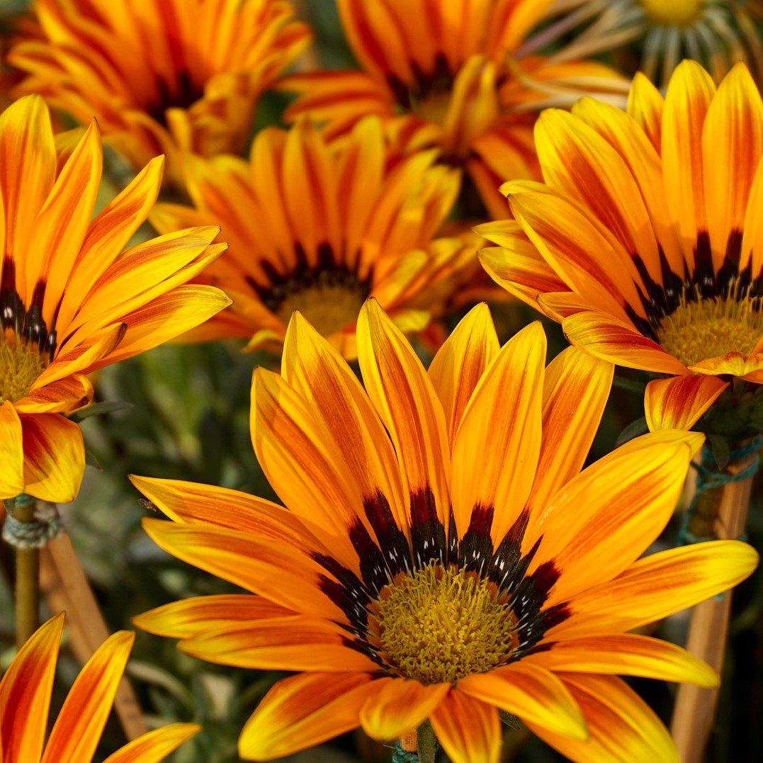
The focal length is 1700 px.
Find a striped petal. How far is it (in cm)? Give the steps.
Position in the image: (407, 416)
Edges: (370, 299), (437, 544)
Span in pixels = √((437 - 370)² + (544 - 299)²) = 254 px
True span ≈ 4.0 cm
Depth = focal length · true span / span in pixels = 1700 · 4.0 / 254 = 26.8 cm
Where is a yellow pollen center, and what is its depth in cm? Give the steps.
Position in the image: (442, 625)
Edges: (368, 620), (516, 630)
Span in pixels = √((516 - 368)² + (630 - 620)²) = 148 px
True span ≈ 2.4 cm
Depth = focal length · true span / span in pixels = 1700 · 2.4 / 148 = 27.6 cm
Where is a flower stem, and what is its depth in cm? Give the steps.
Position in the image: (27, 576)
Edges: (25, 495), (25, 642)
Span in pixels = 642 - 495 = 147 px
True span ≈ 2.5 cm
Depth = focal length · true span / span in pixels = 1700 · 2.5 / 147 = 28.9 cm
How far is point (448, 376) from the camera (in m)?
0.276
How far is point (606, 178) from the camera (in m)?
0.284
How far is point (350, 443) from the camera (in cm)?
27.0
